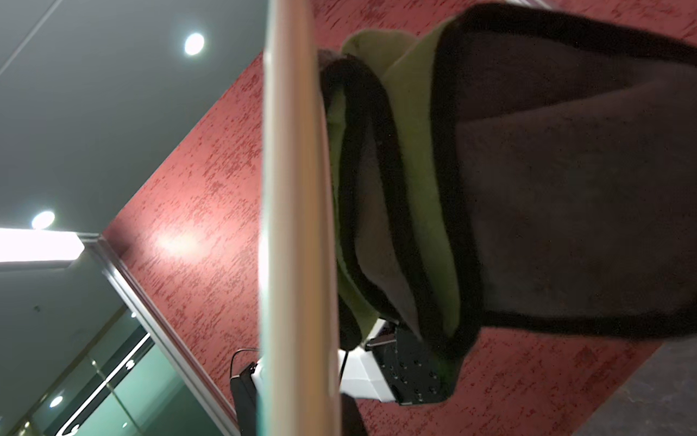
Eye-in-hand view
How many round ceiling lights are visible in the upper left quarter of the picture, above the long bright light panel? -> Two
Tell me the distance from the viewpoint to the point at [470, 398]. Answer in centimetres. Return JSON. -> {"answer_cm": 74.2}
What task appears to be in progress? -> Handling a cloth, possibly hanging it on a bar
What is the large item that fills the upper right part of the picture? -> It is a grey and green cloth with dark edging.
